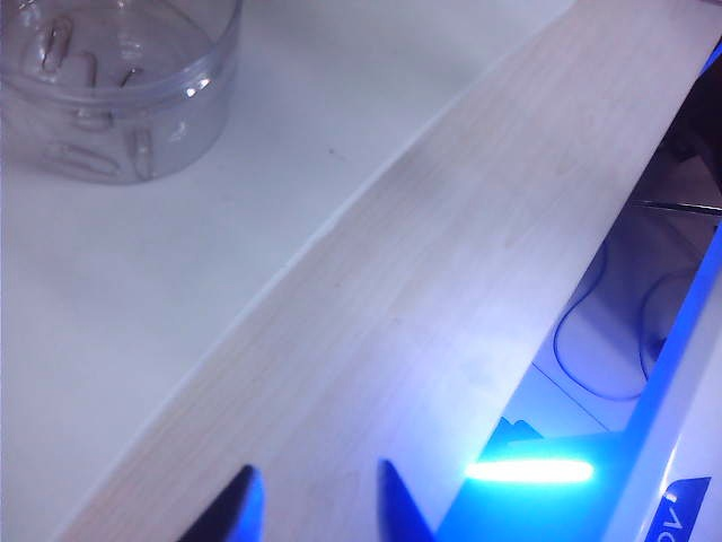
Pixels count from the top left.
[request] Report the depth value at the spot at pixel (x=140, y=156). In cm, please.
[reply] Somewhere near 22.4cm.
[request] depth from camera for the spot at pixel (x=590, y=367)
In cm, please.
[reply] Around 124.1cm.
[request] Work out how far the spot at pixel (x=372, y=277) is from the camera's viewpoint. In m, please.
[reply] I'd say 0.311m.
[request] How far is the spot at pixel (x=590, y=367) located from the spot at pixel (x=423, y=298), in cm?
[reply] Estimated: 106.8cm.
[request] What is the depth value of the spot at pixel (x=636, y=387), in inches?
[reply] Maybe 50.0in.
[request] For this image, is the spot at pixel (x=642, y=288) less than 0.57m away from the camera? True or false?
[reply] false
